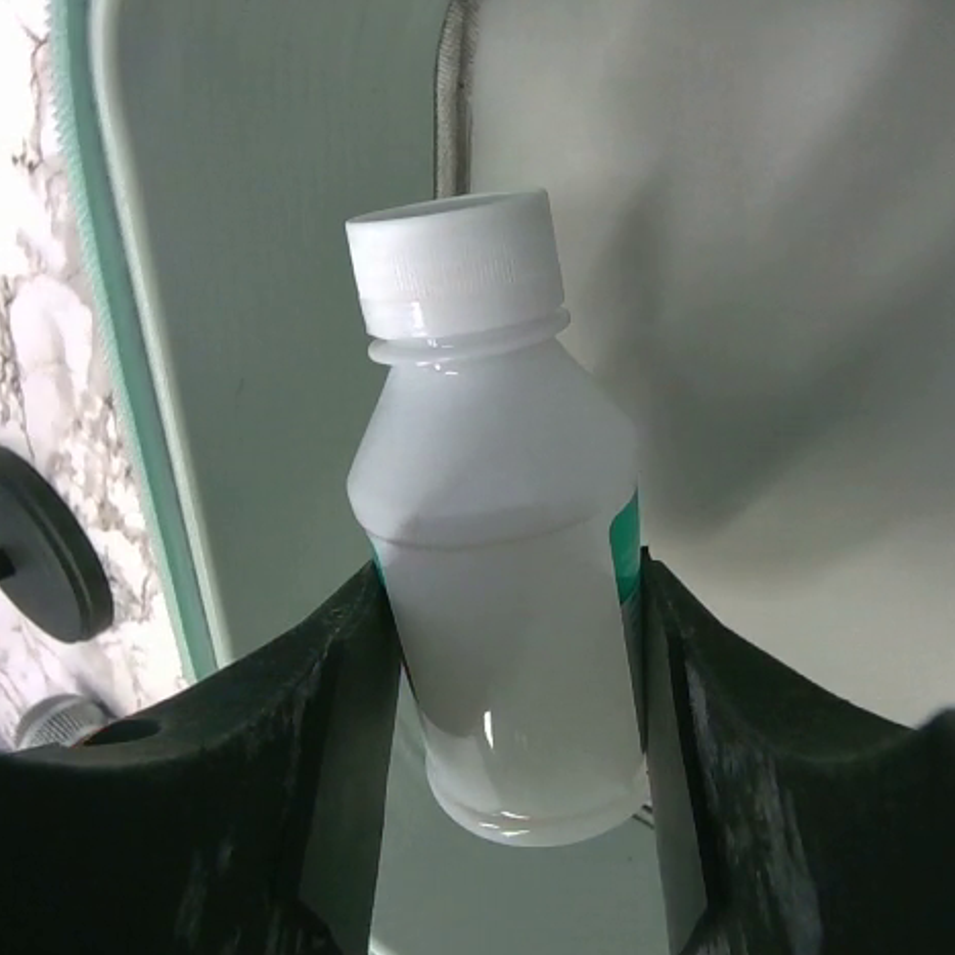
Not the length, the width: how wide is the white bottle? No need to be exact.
4 centimetres
